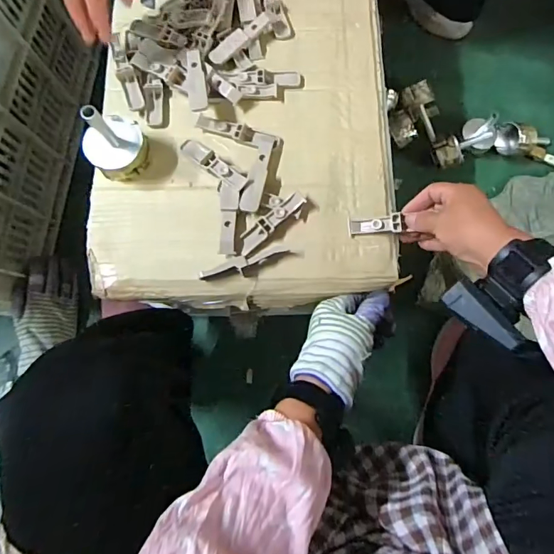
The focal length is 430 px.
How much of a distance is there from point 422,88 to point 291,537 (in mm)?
702

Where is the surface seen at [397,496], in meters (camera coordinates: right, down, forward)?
(0.118, 0.205, 0.443)

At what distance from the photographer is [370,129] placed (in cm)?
48.8

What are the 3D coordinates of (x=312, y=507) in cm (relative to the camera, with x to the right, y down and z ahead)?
(2.8, 17.0, 35.4)

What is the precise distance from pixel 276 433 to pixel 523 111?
2.543ft

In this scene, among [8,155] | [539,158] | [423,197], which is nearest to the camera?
[423,197]

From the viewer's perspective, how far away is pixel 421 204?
0.451m

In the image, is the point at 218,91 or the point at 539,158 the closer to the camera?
the point at 218,91

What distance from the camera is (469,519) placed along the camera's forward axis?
0.400 meters

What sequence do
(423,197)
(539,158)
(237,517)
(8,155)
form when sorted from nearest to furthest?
(237,517)
(423,197)
(8,155)
(539,158)

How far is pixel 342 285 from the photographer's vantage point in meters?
0.476

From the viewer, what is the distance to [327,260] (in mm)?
472

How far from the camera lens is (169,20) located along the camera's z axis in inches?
19.62

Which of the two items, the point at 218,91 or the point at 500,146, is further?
the point at 500,146

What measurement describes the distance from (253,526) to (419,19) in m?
0.894

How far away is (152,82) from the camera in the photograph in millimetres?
497

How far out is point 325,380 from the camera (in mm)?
420

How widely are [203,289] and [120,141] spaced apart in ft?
0.592

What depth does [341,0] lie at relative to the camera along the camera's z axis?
0.520 meters

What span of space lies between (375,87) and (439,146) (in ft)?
0.926

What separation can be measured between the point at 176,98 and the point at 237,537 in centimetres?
44.3

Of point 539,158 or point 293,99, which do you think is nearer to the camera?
point 293,99

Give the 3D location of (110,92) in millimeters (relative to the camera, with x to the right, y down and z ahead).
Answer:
(-200, -225, 501)
